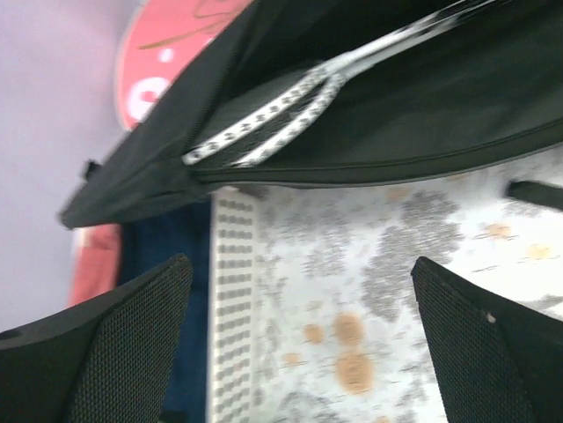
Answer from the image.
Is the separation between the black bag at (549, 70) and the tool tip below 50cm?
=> yep
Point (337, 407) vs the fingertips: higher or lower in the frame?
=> lower
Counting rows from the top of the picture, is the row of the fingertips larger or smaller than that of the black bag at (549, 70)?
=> larger
